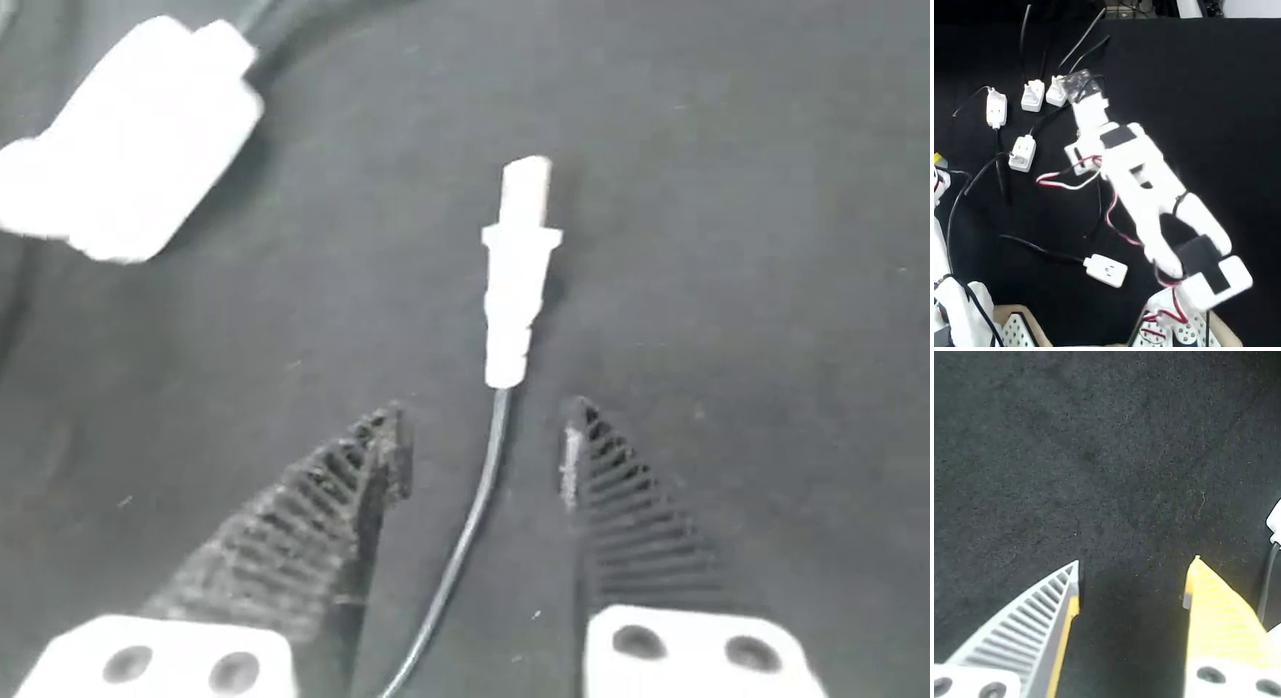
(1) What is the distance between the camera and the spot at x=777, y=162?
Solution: 16.3cm
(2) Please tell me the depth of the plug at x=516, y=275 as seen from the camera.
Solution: 15.9cm
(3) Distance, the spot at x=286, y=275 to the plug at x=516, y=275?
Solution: 5.8cm
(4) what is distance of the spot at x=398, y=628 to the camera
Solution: 17.3cm
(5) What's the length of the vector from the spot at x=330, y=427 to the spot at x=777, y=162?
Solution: 13.0cm
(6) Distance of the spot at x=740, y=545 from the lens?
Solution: 17.0cm
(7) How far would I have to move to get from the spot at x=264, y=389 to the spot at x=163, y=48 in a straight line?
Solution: 8.1cm
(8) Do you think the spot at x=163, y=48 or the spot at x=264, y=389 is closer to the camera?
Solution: the spot at x=163, y=48
